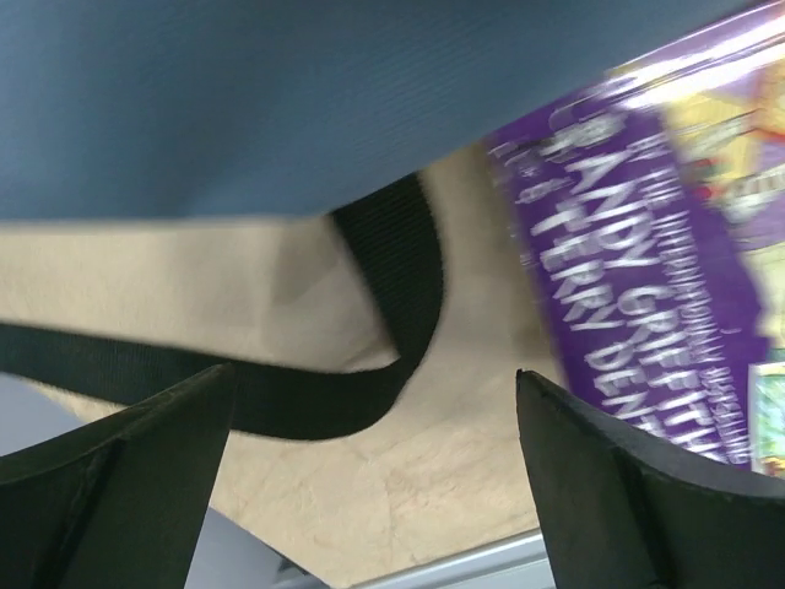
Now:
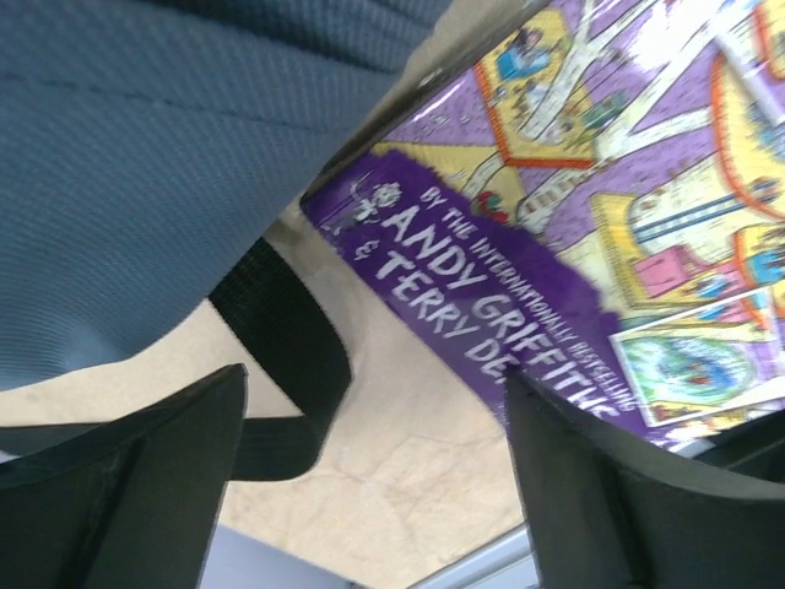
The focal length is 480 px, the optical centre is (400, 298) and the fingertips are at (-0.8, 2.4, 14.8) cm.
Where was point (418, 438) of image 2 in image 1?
[455, 423]
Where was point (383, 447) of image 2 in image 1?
[409, 426]
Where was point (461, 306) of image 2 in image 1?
[610, 292]
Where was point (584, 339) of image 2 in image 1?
[728, 364]
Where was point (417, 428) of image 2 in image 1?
[461, 412]
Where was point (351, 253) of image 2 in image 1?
[513, 194]
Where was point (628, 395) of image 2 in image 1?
[744, 445]
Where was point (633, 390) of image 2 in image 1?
[751, 439]
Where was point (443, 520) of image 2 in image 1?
[436, 517]
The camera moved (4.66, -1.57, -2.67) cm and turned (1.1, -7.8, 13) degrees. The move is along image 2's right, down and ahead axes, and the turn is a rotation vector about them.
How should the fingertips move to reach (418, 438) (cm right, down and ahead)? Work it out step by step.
Same point in image 1: (455, 423)
Lens distortion: small
Without the rotation = (455, 423) rotated by (-1.1, 7.8, -13) degrees = (552, 413)
Parallax in x = 552 − 418 = 134 px
Pixels from centre = 552 − 400 = 152 px
Depth = (focal length × move right − pixels from centre × move ahead) ÷ parallax = (480 × 4.66 − 152 × (-2.67)) ÷ 134 = (2236.8 − (-405.84)) ÷ 134 = 2642.64 ÷ 134 = 19.7 cm
Right of the camera = (x − centre x) × depth ÷ focal length = (418 − 400) × 19.7 ÷ 480 = 0.7 cm
Down from the camera = (y − centre y) × depth ÷ focal length = (438 − 298) × 19.7 ÷ 480 = 5.7 cm
Offset = (right, down, depth) − fingertips = (0.7, 5.7, 19.7) − (-0.8, 2.4, 14.8) = (1.5, 3.3, 4.9) cm
If I closed now, would that point be between the fingertips? no
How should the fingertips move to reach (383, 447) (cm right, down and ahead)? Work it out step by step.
Same point in image 1: (409, 426)
Lens distortion: small
Without the rotation = (409, 426) rotated by (-1.1, 7.8, -13) degrees = (505, 425)
Parallax in x = 505 − 383 = 122 px
Pixels from centre = 505 − 400 = 105 px
Depth = (focal length × move right − pixels from centre × move ahead) ÷ parallax = (480 × 4.66 − 105 × (-2.67)) ÷ 122 = (2236.8 − (-280.35)) ÷ 122 = 2517.15 ÷ 122 = 20.6 cm
Right of the camera = (x − centre x) × depth ÷ focal length = (383 − 400) × 20.6 ÷ 480 = -0.7 cm
Down from the camera = (y − centre y) × depth ÷ focal length = (447 − 298) × 20.6 ÷ 480 = 6.4 cm
Offset = (right, down, depth) − fingertips = (-0.7, 6.4, 20.6) − (-0.8, 2.4, 14.8) = (0.1, 4.0, 5.8) cm
If I closed now, would that point be between the fingertips? no
